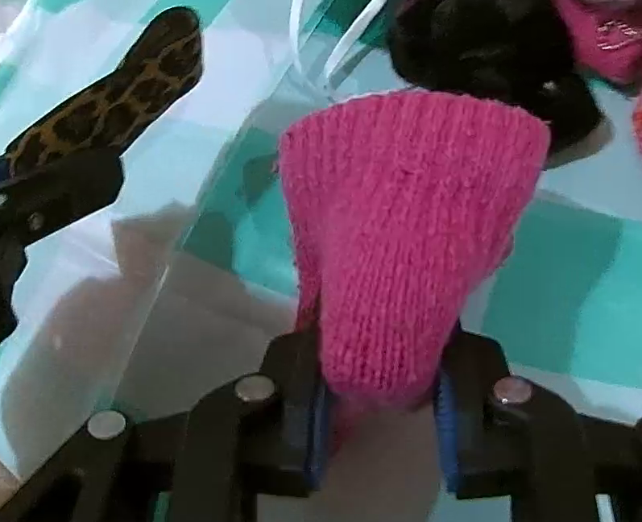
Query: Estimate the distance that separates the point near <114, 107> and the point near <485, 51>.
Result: about 11.5 centimeters
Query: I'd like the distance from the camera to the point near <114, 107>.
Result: about 13.8 centimeters
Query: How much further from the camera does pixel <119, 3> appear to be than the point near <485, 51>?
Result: about 12.9 centimeters
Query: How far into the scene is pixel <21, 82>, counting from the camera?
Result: about 24.0 centimeters
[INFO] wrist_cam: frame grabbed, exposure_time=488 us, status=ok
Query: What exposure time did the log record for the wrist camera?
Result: 488 us
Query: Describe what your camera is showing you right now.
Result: A bright pink knitted item sits between two dark gripper jaws at the bottom of the view. Around it are a leopard-print item at the left, a dark bunched object at the top and part of another pink item in the upper right corner. Everything is over a teal and white checked covering.
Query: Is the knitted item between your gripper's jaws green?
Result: No, the knitted item there is bright pink.
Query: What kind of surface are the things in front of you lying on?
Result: They are lying on a teal and white checked covering.
